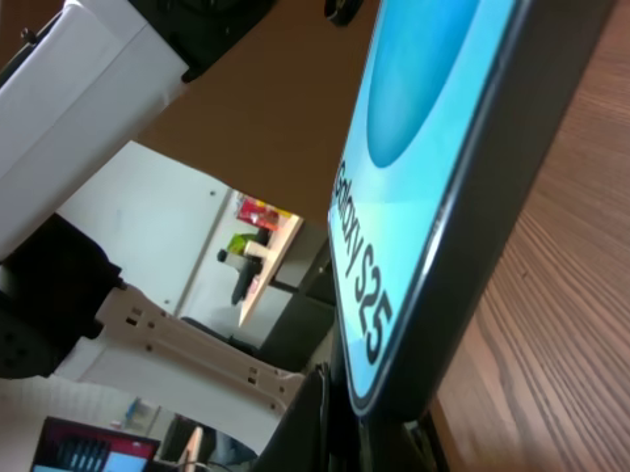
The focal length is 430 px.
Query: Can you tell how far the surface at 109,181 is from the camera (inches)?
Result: about 93.7 in
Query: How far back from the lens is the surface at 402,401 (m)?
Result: about 0.063 m
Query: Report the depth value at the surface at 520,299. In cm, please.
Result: about 40.5 cm
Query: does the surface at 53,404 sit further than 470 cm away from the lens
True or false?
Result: false
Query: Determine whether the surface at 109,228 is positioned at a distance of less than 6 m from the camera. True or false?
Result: true
